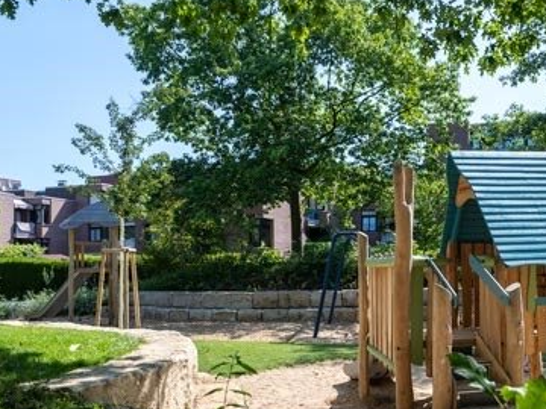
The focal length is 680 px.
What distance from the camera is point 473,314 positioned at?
7846mm

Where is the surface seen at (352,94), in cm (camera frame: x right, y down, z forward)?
(268, -368, 2293)

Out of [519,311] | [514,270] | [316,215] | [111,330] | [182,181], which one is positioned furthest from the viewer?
[316,215]

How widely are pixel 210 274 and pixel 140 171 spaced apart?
9.96 metres

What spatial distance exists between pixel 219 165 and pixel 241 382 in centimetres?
1458

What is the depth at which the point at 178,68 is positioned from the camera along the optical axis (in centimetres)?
2351

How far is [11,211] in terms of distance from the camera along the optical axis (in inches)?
2375

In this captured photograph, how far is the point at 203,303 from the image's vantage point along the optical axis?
1934cm

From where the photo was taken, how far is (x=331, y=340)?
14.0m

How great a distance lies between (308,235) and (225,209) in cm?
2434

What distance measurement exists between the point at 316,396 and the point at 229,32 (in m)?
4.23

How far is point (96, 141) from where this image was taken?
99.1 ft

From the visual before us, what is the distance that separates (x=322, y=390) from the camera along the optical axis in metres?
8.29

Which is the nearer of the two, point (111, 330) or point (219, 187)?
point (111, 330)

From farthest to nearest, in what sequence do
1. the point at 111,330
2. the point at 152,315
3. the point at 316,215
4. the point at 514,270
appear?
the point at 316,215
the point at 152,315
the point at 111,330
the point at 514,270

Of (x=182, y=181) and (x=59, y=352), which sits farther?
(x=182, y=181)

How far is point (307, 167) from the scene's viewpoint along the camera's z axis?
2231cm

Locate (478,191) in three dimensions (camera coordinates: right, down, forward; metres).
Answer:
(2.16, -0.14, 7.01)

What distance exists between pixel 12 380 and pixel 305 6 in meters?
4.65

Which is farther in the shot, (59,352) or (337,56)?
(337,56)

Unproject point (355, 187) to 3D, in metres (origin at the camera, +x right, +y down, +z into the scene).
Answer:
(2.84, -0.60, 23.31)

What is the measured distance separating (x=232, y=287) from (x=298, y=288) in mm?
2046

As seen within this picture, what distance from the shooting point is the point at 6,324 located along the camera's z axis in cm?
1104
